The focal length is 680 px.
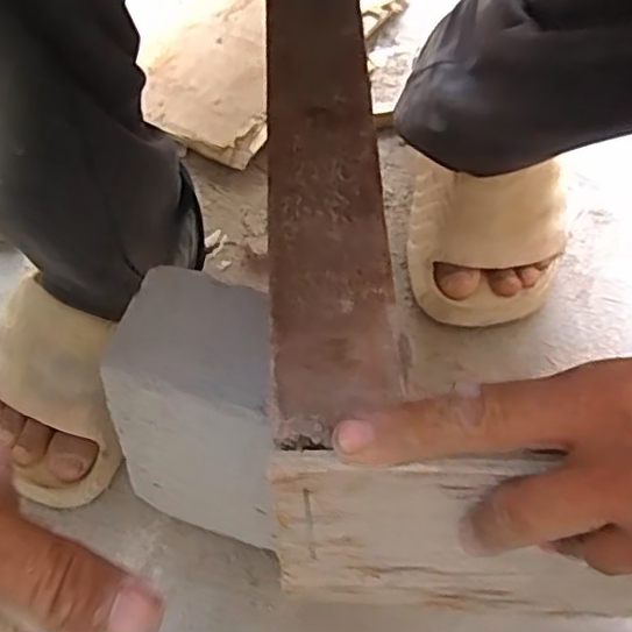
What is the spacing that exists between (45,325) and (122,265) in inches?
4.11

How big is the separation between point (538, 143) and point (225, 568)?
13.91 inches

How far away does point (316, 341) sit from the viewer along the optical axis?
0.265 m

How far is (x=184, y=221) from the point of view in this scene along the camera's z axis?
1.596 feet

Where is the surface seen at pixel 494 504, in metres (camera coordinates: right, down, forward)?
(0.060, 0.066, 0.242)

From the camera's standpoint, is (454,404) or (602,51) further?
(602,51)

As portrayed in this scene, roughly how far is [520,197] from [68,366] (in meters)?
0.375

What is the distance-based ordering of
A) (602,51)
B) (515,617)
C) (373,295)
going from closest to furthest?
(373,295)
(602,51)
(515,617)

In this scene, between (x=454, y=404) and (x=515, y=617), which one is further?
(x=515, y=617)

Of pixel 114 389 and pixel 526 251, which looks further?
pixel 526 251

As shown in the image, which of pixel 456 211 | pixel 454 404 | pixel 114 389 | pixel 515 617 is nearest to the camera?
pixel 454 404

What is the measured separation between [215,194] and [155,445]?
1.080 feet

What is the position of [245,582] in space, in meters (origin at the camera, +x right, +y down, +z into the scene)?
(-0.050, 0.187, 0.455)

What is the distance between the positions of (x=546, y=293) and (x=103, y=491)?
40.2 cm

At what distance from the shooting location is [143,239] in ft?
1.382

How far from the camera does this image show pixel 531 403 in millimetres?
216

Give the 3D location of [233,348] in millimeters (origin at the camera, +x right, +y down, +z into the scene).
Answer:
(-42, 17, 334)

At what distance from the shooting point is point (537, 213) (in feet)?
1.946

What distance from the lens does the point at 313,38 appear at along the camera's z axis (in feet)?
1.188

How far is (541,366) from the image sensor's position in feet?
1.965

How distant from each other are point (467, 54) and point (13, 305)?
39.6cm

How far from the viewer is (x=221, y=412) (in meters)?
0.311

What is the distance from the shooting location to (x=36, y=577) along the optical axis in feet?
0.528
